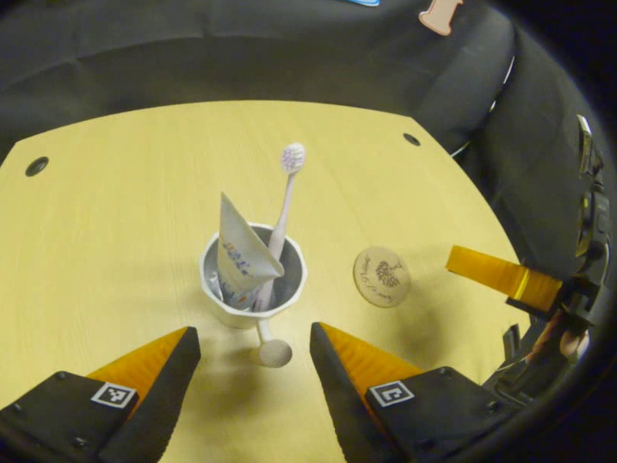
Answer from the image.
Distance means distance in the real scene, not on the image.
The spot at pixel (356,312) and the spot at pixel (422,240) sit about 208 millimetres from each other.
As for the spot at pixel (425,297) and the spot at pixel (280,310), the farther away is the spot at pixel (425,297).
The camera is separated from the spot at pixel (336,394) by 91 millimetres.
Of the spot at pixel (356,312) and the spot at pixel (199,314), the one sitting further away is the spot at pixel (356,312).
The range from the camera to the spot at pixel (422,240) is 413 millimetres.
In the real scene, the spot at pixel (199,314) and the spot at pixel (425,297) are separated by 327 millimetres, point to point.
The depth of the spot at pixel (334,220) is 374 millimetres.
